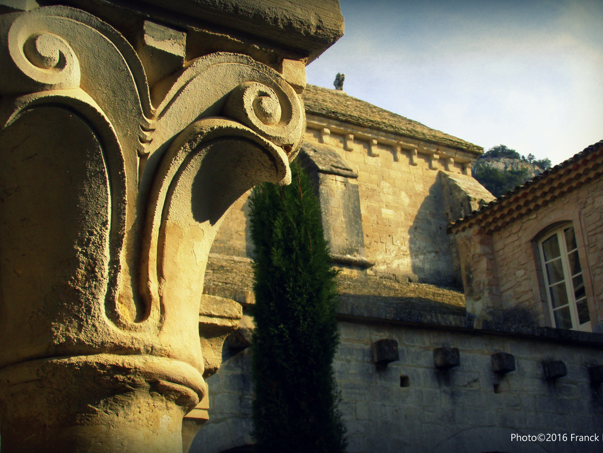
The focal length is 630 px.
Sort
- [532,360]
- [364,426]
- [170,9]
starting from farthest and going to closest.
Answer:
1. [532,360]
2. [364,426]
3. [170,9]

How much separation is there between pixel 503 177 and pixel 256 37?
36.2 m

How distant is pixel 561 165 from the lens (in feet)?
34.1

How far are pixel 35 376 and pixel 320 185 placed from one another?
11.2 m

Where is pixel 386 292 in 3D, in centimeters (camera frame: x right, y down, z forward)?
(160, 123, 1179)

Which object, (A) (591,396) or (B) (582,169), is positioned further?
(B) (582,169)

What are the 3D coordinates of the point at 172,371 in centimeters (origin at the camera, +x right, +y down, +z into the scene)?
(-32, 35, 155)

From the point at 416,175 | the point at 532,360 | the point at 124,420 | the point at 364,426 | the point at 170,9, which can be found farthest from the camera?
the point at 416,175

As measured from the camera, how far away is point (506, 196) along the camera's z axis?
37.2 ft

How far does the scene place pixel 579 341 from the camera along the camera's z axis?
299 inches

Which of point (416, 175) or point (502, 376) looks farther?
point (416, 175)

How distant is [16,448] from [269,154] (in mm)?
973

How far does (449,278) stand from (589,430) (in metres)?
7.89

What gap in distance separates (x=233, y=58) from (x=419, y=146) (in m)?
14.6

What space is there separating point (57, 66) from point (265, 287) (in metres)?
4.53

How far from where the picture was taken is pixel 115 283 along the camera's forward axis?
1533mm

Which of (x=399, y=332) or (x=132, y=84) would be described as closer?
(x=132, y=84)

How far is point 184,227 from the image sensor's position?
66.2 inches

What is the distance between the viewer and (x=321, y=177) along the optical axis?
495 inches

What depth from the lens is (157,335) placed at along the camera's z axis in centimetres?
155

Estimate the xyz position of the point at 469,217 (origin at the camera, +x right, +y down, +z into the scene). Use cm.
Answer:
(323, -18, 1208)

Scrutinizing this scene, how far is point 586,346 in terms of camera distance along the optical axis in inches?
303

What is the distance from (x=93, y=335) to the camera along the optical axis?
148cm
